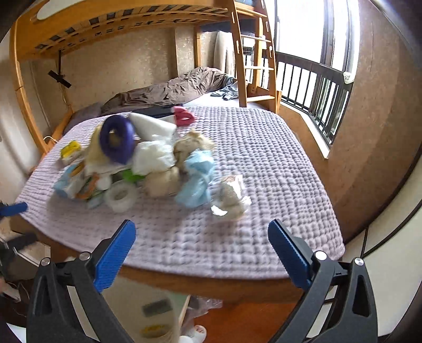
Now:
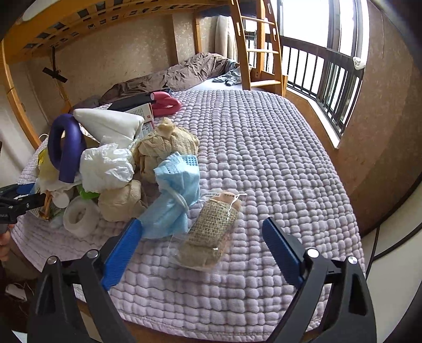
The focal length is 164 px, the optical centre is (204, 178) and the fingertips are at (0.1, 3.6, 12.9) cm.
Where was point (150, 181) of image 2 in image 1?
[181, 169]
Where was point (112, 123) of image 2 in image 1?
[156, 126]
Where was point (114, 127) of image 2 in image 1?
[158, 130]
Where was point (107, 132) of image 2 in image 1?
[154, 133]
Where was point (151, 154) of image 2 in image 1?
[185, 150]
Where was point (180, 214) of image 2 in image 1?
[205, 190]
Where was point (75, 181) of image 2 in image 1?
[125, 166]
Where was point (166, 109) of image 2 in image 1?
[183, 121]
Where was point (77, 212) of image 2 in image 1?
[119, 192]
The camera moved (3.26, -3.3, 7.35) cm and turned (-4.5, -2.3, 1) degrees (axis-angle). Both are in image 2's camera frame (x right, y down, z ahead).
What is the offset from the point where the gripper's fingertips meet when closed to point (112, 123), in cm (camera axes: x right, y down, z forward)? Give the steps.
Same point in image 1: (156, 126)
Lens distortion: too large to triangulate
Estimated depth: about 13.7 cm
Right of the camera: about -9.1 cm
Down from the camera: about -5.5 cm
Offset = (right, down, depth) - fingertips = (-9.1, -5.5, 13.7) - (0.1, 3.6, 12.9) = (-9.2, -9.1, 0.8) cm
If I closed now, would that point be between the fingertips? no
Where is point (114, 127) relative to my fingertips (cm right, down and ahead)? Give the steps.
Same point in image 1: (158, 130)
Lens distortion: too large to triangulate
Estimated depth: about 13.9 cm
Right of the camera: about -8.9 cm
Down from the camera: about -5.0 cm
Offset = (right, down, depth) - fingertips = (-8.9, -5.0, 13.9) - (0.1, 3.6, 12.9) = (-9.0, -8.6, 1.0) cm
If I closed now, would that point be between the fingertips? no
